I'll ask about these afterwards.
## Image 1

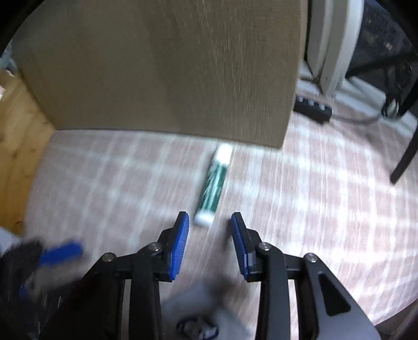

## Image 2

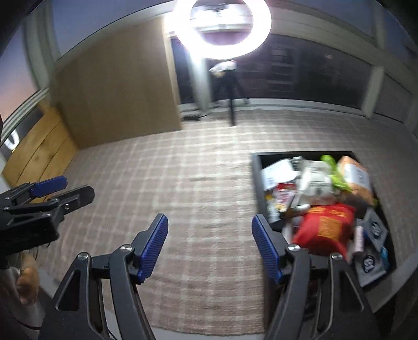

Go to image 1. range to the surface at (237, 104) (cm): 10.8
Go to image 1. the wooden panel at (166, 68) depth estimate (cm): 9.4
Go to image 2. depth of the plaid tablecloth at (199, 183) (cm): 37.7
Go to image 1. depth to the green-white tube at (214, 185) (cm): 12.5
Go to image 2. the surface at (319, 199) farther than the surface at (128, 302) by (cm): 19.1
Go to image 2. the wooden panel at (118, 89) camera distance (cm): 42.5
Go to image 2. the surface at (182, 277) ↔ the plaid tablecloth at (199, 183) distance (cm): 21.3
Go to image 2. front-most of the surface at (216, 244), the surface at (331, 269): surface at (331, 269)
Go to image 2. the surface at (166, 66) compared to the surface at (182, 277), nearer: surface at (182, 277)
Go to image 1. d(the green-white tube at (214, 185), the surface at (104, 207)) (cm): 13.5
